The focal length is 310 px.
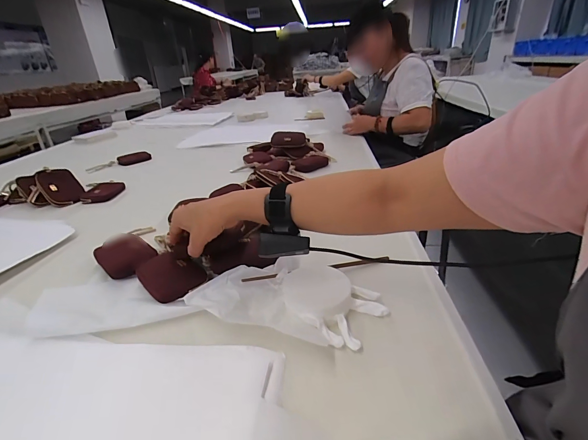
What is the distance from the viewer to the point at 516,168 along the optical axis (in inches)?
9.63

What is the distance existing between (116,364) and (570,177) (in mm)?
479

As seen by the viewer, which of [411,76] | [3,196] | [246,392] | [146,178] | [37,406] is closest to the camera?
[246,392]

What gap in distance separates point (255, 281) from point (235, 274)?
3.3 cm

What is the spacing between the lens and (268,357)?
36.2 cm

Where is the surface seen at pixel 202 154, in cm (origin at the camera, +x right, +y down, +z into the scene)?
(-37.4, -27.0, 127.3)

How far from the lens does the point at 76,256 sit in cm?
63.6

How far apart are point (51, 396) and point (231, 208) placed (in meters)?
0.297

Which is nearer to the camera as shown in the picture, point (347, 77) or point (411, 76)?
point (411, 76)

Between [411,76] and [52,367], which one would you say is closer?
[52,367]

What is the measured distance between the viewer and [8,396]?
364 millimetres

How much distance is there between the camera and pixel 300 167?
37.20 inches

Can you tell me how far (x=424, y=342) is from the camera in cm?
38.4

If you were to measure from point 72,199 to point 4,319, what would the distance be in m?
0.502

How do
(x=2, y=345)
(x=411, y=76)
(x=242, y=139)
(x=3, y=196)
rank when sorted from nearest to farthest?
(x=2, y=345), (x=3, y=196), (x=411, y=76), (x=242, y=139)

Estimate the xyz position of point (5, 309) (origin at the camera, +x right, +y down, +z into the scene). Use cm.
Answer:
(-40.5, 12.5, 43.6)

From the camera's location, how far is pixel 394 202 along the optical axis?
0.351m

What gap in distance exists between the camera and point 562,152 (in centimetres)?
21.7

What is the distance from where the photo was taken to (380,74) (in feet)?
4.102

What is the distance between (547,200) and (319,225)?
23.3cm

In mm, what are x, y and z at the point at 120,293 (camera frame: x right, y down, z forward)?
(-265, 112, 477)

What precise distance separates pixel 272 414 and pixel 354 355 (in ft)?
0.382

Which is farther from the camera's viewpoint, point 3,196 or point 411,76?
point 411,76
